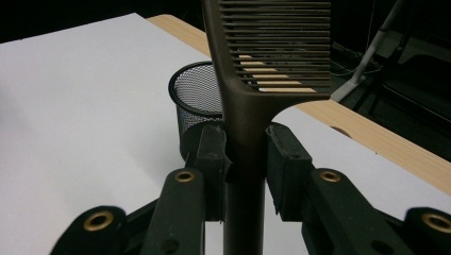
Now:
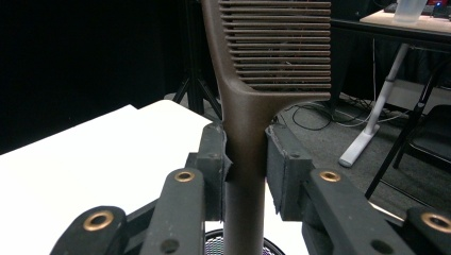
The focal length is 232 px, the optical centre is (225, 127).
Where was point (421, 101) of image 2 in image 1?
[400, 44]
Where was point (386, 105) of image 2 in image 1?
[374, 55]
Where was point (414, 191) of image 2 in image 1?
hidden
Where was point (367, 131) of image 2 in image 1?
[353, 80]
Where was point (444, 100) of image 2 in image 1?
[427, 53]
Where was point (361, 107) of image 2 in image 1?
[352, 59]
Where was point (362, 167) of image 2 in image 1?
hidden
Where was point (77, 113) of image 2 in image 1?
hidden
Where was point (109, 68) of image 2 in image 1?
out of view
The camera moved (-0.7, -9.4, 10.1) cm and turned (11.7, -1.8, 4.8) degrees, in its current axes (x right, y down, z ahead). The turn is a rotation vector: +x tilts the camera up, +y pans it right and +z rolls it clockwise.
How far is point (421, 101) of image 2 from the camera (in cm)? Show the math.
Match in image 1: (400, 44)
Lens distortion: small
Without the rotation = (400, 44) rotated by (-11.7, 1.8, -4.8) degrees = (396, 79)
Shift in x = 396 - 421 = -25 px
Pixels from centre = 396 - 225 = 171 px
Depth = (focal length × move right - pixels from centre × move ahead) / shift = (232 × (-0.7) - 171 × 10.1) / (-25) = (-162.4 - 1727.1) / (-25) = -1889.5 / (-25) = 75.6 cm
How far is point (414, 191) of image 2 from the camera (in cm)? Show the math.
Match in image 1: hidden, so can't triangulate
Estimated depth ≈ 110.0 cm
